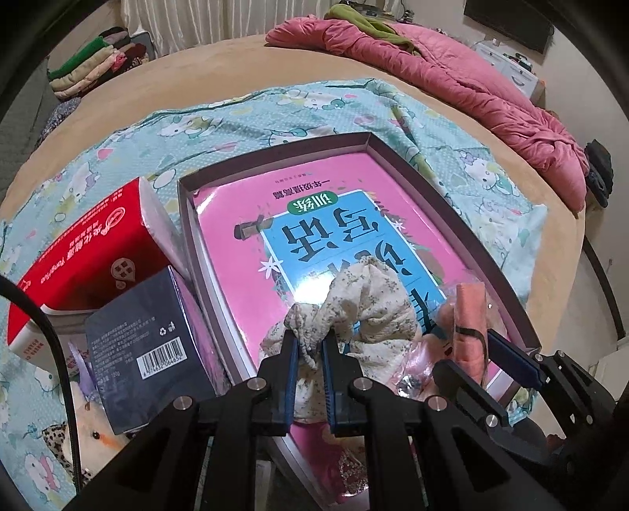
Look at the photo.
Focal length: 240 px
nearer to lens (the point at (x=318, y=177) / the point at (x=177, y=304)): The point at (x=177, y=304)
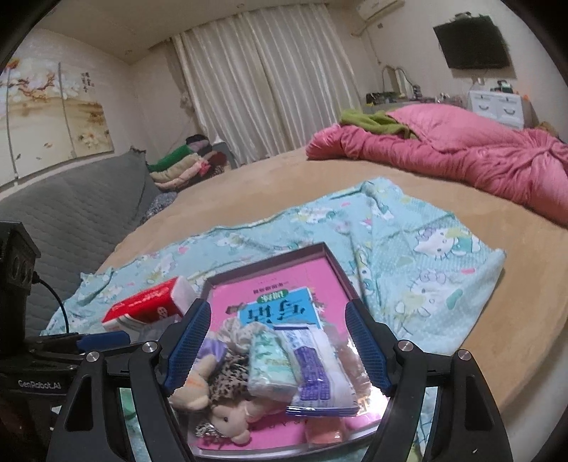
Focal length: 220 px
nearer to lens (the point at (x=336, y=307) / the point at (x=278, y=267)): The point at (x=336, y=307)
